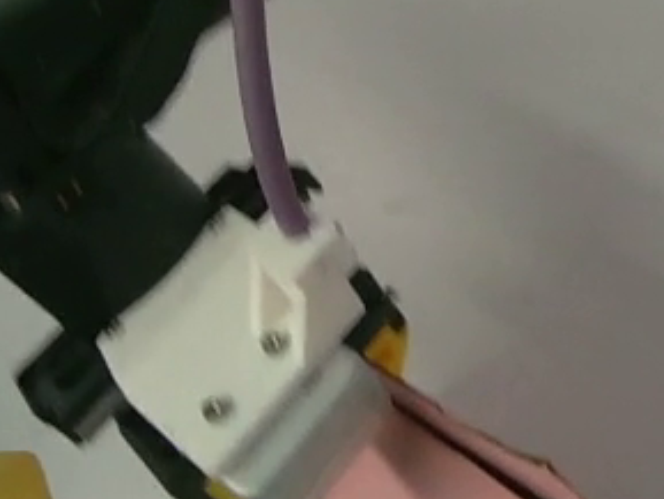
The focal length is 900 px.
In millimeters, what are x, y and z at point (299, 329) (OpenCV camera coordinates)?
(-7, 19, 222)

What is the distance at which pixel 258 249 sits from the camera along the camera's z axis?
0.232m

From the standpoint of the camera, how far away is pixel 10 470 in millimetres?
100

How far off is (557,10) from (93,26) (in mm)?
355

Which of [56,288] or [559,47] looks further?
[559,47]

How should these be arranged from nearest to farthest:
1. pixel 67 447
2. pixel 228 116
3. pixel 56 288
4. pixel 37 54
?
pixel 37 54
pixel 56 288
pixel 67 447
pixel 228 116

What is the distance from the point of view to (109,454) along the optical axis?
0.505 metres

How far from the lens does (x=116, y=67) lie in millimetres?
211

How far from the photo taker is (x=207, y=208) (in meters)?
0.265

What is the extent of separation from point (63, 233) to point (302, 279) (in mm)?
67

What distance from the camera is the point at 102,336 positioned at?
27.1 centimetres

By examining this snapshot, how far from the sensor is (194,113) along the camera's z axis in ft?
2.086

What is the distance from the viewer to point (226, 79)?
638 mm

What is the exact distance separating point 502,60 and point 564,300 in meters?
0.166

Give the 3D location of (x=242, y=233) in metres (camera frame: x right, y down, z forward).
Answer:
(-0.023, -0.005, 0.242)

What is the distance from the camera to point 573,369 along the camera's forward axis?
37.6cm

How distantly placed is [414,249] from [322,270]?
0.787 ft

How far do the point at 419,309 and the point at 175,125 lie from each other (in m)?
0.277

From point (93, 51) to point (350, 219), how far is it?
298 mm

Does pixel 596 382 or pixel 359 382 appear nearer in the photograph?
pixel 359 382

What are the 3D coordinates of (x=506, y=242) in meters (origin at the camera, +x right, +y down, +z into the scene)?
(0.084, -0.003, 0.430)

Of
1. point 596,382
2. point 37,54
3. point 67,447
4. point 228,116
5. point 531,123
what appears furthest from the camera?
point 228,116

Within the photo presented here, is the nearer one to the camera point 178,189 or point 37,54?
point 37,54
